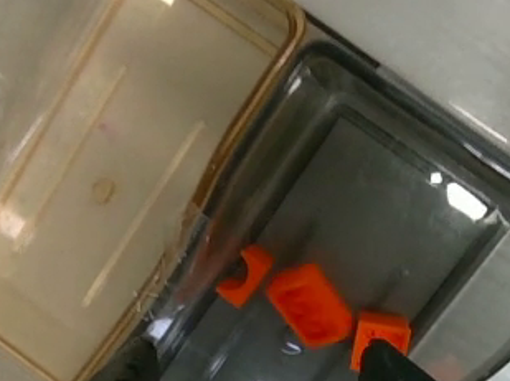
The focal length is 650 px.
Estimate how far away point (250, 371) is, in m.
0.224
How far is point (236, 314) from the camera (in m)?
0.221
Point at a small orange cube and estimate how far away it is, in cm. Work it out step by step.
Pixel: (301, 292)
Endpoints: (284, 270), (337, 340)
Span in the image = sqrt((337 - 284)^2 + (340 - 270)^2) = 88 px
Real span ≈ 2.7 cm
Depth = focal length * real span / span in the image = 650 * 2.7 / 88 = 19.9 cm
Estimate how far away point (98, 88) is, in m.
0.218
